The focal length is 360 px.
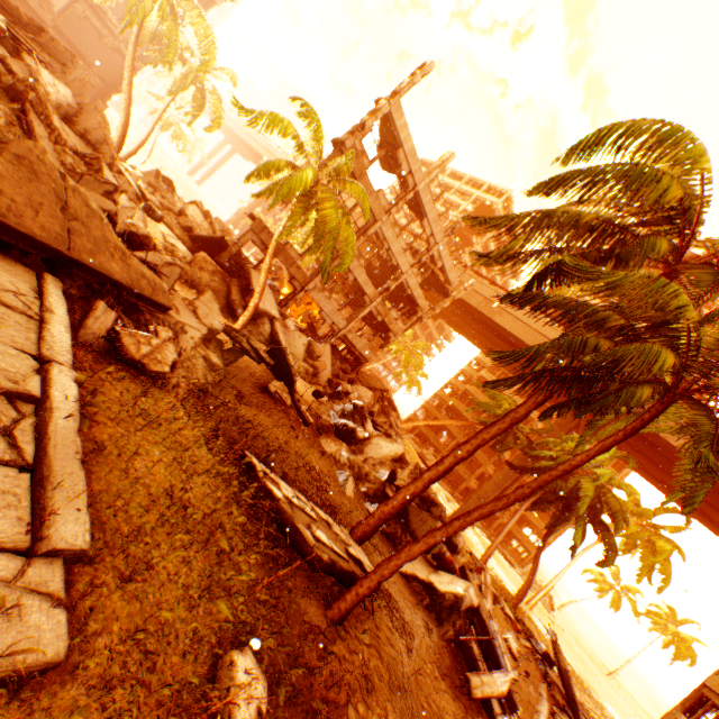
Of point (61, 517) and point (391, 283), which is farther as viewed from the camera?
point (391, 283)

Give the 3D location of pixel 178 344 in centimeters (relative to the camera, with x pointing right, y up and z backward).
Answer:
(-490, 41, -971)

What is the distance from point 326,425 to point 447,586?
7.55m

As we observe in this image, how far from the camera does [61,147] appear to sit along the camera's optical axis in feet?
29.9

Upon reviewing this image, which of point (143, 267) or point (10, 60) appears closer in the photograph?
point (143, 267)

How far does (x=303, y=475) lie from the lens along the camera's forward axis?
1020cm

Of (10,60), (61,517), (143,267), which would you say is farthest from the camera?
(10,60)

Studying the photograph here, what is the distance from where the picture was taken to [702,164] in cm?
655

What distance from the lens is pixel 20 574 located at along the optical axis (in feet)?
8.82

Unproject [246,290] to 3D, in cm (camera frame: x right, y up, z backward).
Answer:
(-553, 338, -1761)

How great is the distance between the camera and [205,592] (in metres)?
4.05

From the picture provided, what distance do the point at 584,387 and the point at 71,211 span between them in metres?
10.2

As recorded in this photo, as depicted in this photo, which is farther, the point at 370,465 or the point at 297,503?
the point at 370,465

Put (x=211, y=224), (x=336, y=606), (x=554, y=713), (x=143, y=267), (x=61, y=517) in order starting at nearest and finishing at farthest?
(x=61, y=517) → (x=336, y=606) → (x=143, y=267) → (x=554, y=713) → (x=211, y=224)

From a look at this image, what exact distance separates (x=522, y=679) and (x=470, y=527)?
26724mm

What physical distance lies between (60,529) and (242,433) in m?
6.93

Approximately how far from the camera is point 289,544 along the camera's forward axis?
6.77 metres

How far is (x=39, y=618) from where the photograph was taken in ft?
8.41

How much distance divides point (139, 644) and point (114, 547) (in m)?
1.00

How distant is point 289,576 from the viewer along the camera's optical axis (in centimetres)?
609

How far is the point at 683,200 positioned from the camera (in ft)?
21.6

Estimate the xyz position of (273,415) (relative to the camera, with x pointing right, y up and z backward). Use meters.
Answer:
(-2.98, -1.93, -12.45)

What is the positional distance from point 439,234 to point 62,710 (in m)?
26.6
